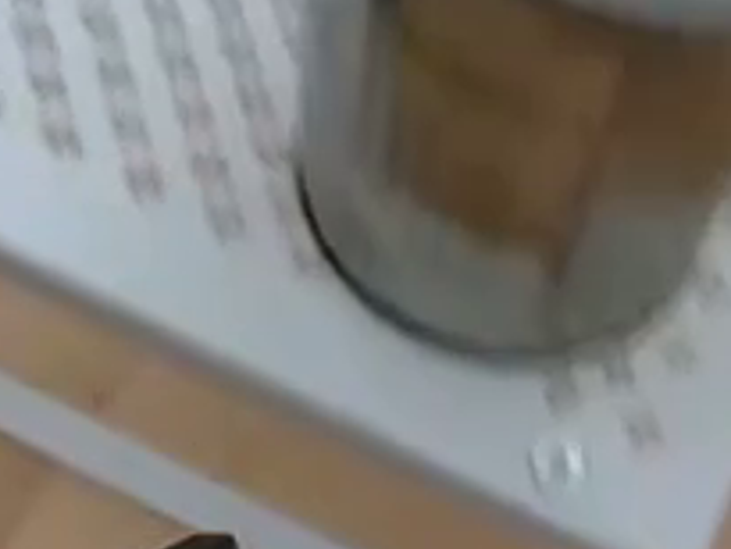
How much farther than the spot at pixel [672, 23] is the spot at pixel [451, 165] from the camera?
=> 0.033 m
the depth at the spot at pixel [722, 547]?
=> 0.338 m
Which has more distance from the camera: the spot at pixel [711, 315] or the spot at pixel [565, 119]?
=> the spot at pixel [711, 315]
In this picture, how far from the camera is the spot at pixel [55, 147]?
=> 0.212 m
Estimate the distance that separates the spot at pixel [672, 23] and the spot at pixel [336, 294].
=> 0.090 m
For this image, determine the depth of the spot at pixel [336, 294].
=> 0.202 m
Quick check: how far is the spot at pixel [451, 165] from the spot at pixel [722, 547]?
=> 0.226 m
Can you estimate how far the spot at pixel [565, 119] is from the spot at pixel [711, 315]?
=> 0.075 m
